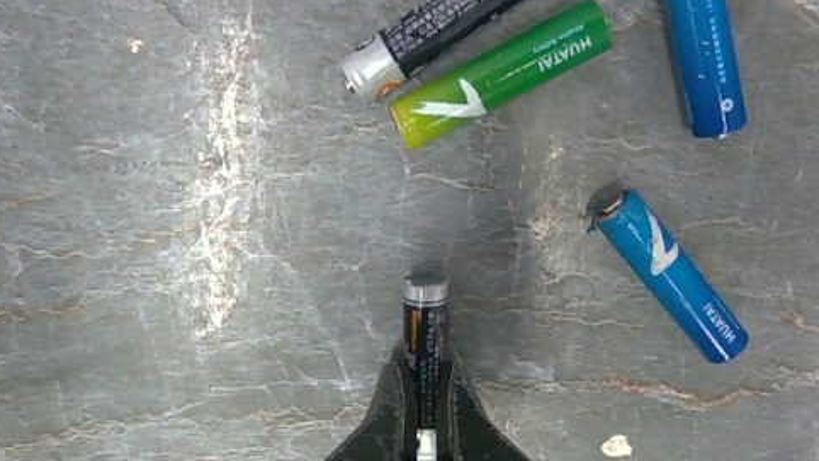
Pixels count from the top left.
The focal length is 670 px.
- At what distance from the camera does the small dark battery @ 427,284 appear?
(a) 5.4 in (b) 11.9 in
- a
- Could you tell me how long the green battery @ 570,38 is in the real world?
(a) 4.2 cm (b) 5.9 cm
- a
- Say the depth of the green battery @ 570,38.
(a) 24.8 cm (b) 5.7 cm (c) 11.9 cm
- c
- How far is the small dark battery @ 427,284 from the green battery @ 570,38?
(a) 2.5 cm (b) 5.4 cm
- b
